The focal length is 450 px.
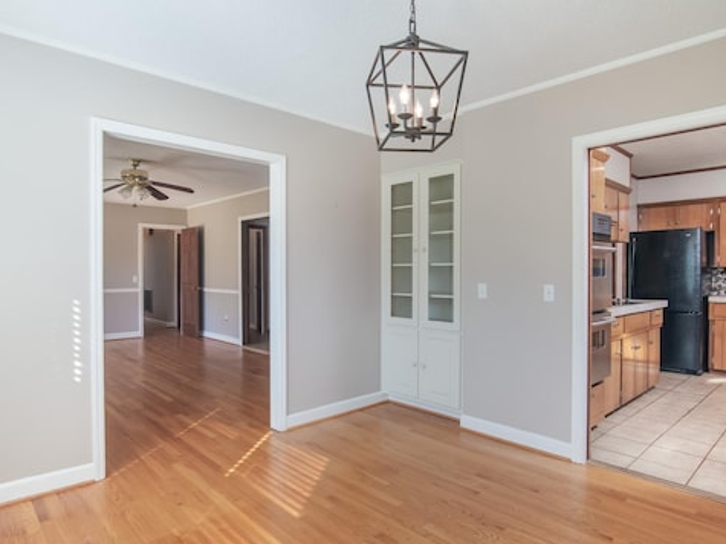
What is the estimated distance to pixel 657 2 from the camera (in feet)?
7.46

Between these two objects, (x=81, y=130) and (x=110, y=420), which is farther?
(x=110, y=420)

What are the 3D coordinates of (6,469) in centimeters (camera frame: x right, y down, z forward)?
(-198, 110, 244)

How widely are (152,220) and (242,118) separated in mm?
6224

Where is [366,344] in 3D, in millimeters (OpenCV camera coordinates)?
(22, 695, 4319)

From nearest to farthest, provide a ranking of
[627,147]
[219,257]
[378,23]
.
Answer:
[378,23], [627,147], [219,257]

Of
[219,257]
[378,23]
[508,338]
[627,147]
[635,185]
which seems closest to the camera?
[378,23]

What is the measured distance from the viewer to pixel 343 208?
13.5 ft

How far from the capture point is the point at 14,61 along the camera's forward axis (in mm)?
2459

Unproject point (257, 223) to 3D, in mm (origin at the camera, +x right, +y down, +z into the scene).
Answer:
(-1894, -856, 8036)

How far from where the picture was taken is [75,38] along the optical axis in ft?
8.37

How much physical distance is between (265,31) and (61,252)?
1733 mm

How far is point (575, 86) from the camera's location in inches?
122

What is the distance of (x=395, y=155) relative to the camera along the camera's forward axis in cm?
435

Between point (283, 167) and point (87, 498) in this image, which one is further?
point (283, 167)

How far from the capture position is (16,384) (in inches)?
97.5

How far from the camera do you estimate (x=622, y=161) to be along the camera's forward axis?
5024 millimetres

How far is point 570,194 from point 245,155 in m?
2.35

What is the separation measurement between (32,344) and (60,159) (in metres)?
1.08

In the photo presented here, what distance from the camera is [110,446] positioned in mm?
3214

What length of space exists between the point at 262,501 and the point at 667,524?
213 centimetres

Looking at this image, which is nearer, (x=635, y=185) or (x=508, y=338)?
(x=508, y=338)

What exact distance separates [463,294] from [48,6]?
3.21 metres
